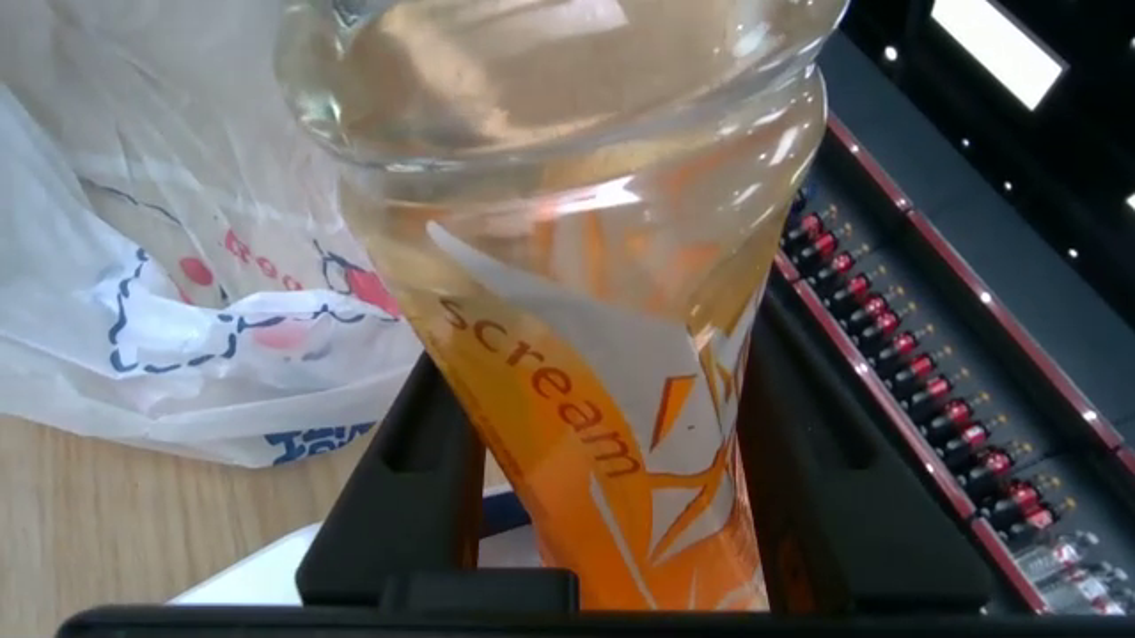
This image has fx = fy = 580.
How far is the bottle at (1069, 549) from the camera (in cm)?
183.3
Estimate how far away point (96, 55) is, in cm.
21.9
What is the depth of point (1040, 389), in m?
1.887
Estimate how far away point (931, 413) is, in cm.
191.2
